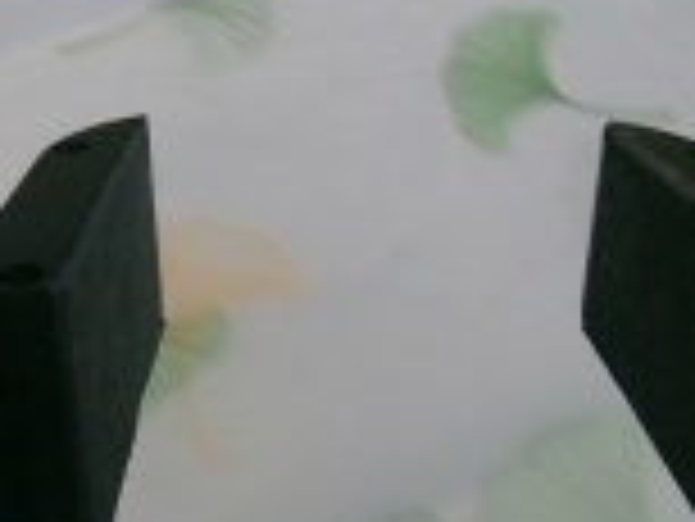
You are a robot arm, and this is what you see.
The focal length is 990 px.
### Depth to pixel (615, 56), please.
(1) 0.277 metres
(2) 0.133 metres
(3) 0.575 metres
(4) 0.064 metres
1

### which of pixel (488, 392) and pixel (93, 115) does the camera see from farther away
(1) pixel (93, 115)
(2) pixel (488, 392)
1

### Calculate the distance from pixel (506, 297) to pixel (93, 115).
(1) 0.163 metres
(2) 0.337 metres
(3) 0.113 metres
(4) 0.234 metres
3

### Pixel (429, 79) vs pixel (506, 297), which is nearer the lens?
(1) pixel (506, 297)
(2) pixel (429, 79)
1

